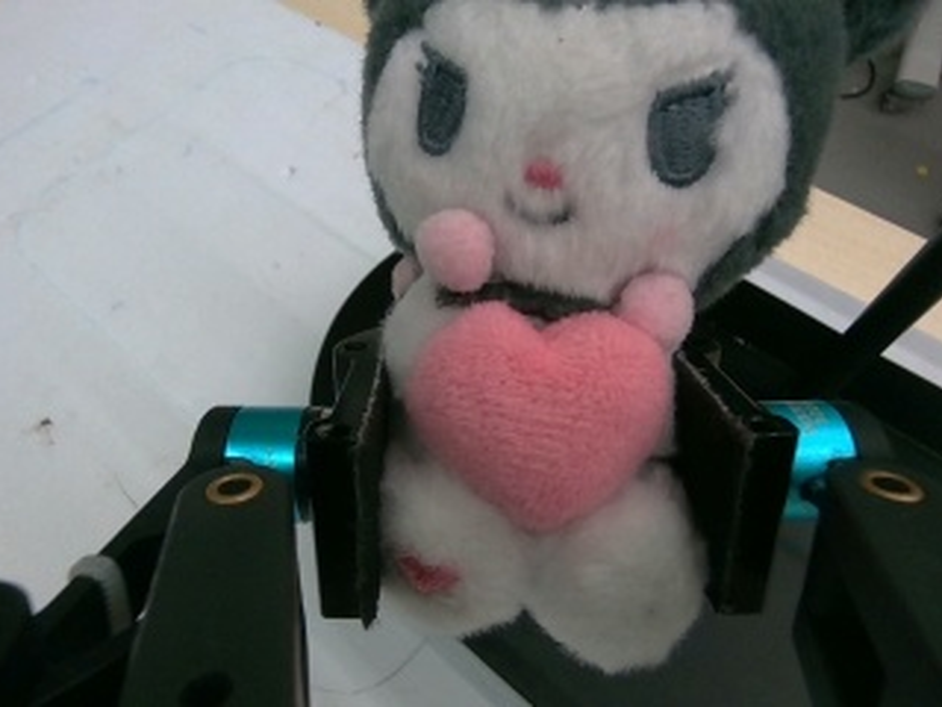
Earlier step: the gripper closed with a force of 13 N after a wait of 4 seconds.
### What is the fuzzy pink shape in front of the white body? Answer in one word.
Heart

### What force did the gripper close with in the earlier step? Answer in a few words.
13 N

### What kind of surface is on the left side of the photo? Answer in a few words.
A white, slightly marked surface

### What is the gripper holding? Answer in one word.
Plushie

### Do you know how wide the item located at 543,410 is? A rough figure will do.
1in

